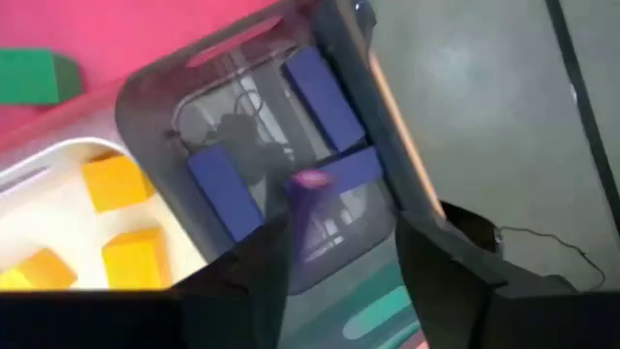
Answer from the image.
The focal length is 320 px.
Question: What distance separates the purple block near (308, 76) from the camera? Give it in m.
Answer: Estimated at 0.219 meters.

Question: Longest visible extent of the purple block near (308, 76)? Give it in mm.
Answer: around 75 millimeters

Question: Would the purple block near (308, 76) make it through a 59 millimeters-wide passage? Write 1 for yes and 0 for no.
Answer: 1

